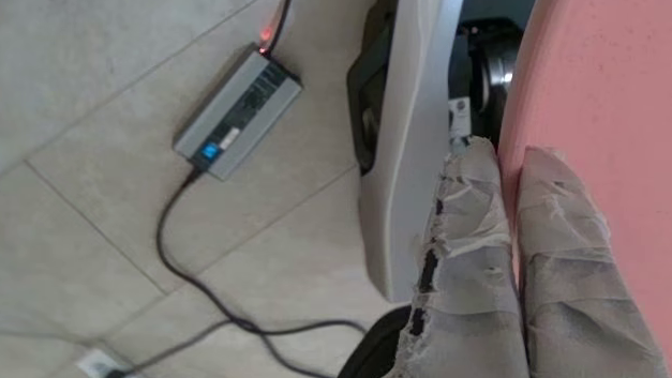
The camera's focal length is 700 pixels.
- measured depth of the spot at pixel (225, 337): 138 centimeters
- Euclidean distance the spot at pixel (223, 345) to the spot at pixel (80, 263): 30 centimeters
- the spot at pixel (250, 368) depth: 141 centimeters
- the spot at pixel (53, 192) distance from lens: 121 centimeters
